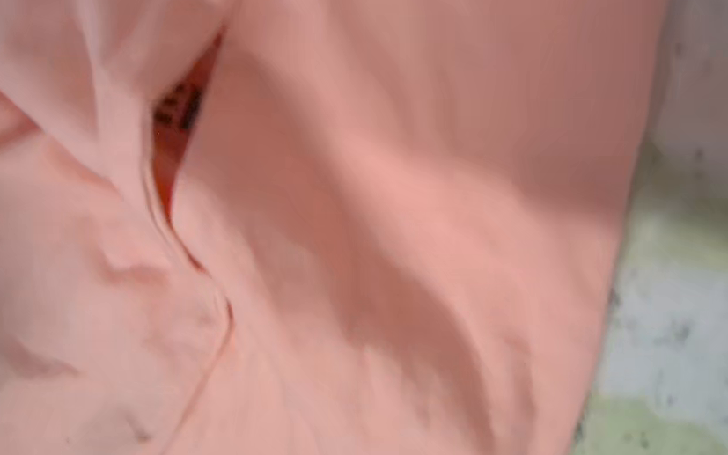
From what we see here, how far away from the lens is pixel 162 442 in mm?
208

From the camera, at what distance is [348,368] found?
6.43 inches

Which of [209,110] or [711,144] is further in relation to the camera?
[209,110]

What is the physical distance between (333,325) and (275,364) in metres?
0.021

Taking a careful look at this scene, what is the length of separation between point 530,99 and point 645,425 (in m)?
0.084

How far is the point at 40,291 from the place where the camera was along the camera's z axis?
0.217 m

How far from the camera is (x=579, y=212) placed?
0.145m

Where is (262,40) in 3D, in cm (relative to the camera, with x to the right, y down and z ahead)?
(-2.8, -4.8, 15.7)

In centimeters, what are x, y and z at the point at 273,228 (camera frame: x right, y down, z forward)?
(-2.4, 0.0, 15.9)

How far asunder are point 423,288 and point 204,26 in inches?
3.53

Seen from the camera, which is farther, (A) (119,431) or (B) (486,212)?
(A) (119,431)

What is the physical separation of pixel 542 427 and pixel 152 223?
0.399 ft

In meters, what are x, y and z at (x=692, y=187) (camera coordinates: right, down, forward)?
(0.077, -0.009, 0.139)

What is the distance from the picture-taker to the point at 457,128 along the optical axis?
0.148 metres

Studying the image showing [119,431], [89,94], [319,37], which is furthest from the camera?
[119,431]

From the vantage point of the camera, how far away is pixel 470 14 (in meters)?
0.141

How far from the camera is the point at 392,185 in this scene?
6.13 inches

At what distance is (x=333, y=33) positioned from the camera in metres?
0.149

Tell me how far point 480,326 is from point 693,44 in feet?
0.267

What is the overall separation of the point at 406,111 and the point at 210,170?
54mm

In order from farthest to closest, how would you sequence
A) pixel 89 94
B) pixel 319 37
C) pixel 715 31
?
pixel 89 94 > pixel 319 37 > pixel 715 31

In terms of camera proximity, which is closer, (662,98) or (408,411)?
(662,98)

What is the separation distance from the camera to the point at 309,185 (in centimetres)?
16.0
